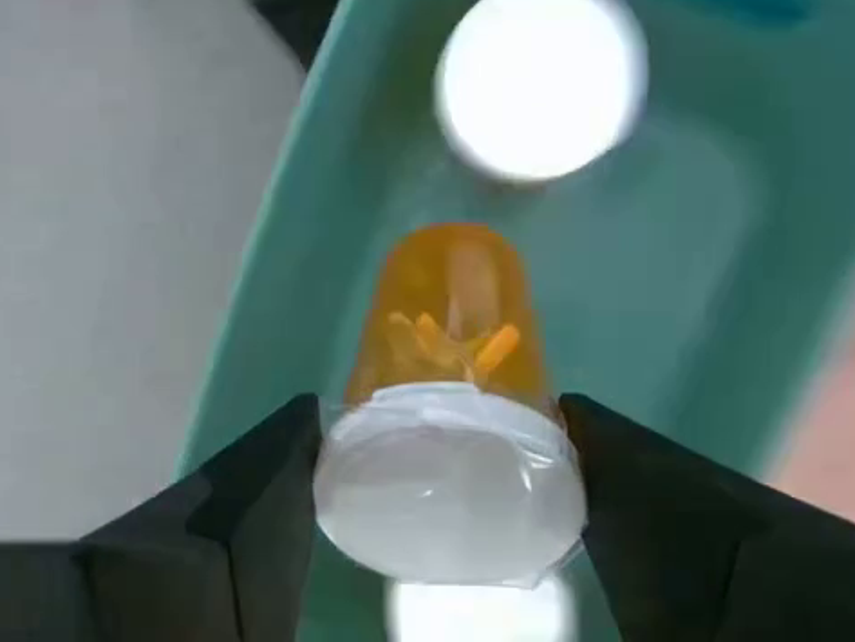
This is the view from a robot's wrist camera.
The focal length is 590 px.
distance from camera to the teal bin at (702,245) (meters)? 0.193 meters
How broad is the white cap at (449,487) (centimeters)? 4.0 centimeters
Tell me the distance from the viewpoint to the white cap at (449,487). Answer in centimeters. 8.6 centimeters
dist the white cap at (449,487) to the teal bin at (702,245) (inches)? 6.0 inches
